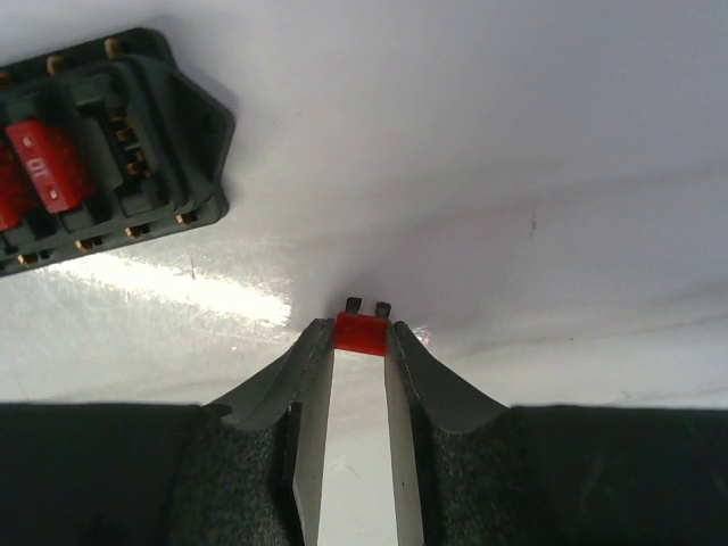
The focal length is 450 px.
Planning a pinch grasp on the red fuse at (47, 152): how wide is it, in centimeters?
1.1
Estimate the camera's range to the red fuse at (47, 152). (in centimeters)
9.3
